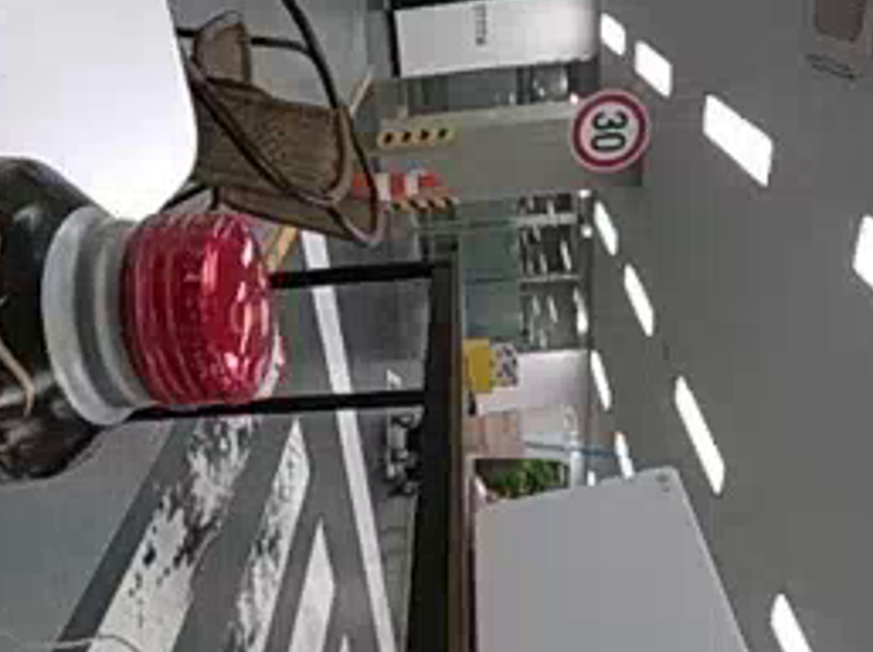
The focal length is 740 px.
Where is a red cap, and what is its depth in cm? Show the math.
Position in the image: (198, 317)
Opposite edges: (198, 215), (198, 402)
Apparent span = 402 − 215 = 187 px
True span ≈ 3.6 cm
Distance = focal length × true span ÷ apparent span = 740 × 3.6 ÷ 187 = 14.2 cm
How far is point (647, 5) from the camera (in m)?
6.903
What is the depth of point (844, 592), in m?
3.697
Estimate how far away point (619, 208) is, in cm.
856.9
